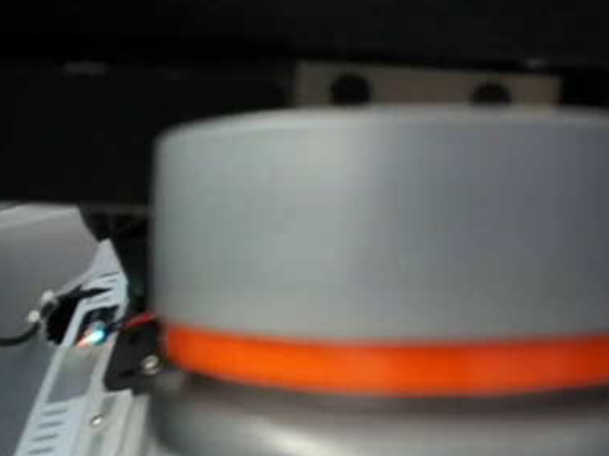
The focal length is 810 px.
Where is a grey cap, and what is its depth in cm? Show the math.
Pixel: (364, 224)
Edge pixels: (431, 108), (431, 340)
Size in the image = 340 - 108 = 232 px
Physical size ≈ 1.6 cm
Depth = focal length · physical size / size in the image = 810 · 1.6 / 232 = 5.6 cm
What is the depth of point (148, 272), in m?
0.508
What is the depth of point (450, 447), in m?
0.055
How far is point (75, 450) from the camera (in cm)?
42.7
